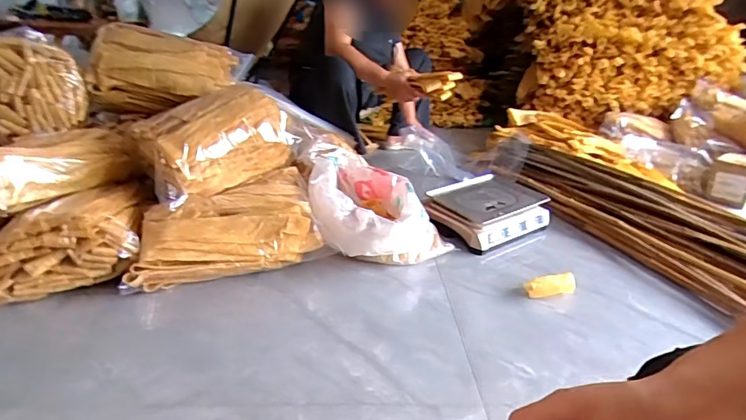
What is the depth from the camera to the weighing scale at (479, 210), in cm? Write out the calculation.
Edges: (448, 229), (549, 197)
Actual size across the line of sight ≈ 34.0 cm
Apparent size = √((549 - 448)² + (229 - 197)²) = 106 px
Focal length ≈ 470 px
Distance from the camera = focal length · actual size / apparent size = 470 · 34.0 / 106 = 150.8 cm
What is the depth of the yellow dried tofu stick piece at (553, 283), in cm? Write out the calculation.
Edges: (524, 289), (575, 282)
Actual size across the line of sight ≈ 12.7 cm
Apparent size = √((575 - 524)² + (289 - 282)²) = 51 px
Distance from the camera = focal length · actual size / apparent size = 470 · 12.7 / 51 = 117.0 cm
